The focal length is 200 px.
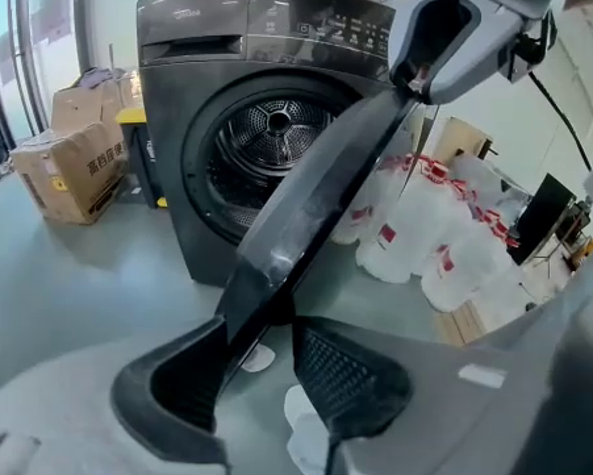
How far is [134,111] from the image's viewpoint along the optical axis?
0.57 metres

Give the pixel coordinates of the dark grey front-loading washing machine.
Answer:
(221, 33)

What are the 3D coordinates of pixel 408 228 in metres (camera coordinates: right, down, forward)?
(0.423, -0.030, 0.725)

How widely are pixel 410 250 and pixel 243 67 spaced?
0.82m

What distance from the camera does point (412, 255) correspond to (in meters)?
0.79

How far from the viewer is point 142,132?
627 mm

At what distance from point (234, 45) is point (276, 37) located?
0.231ft

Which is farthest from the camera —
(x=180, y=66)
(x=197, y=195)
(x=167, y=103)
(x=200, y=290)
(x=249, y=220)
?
(x=200, y=290)

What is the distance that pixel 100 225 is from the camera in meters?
0.77

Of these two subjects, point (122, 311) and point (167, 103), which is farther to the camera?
point (122, 311)

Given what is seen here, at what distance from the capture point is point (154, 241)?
800mm

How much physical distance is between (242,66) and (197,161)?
219mm

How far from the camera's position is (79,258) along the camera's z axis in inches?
23.84

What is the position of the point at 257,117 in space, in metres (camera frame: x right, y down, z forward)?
(-0.072, -0.240, 0.352)

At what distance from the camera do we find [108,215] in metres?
0.82

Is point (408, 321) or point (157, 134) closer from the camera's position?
point (157, 134)

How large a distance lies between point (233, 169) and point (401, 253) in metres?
0.72

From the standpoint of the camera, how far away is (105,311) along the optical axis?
0.52m
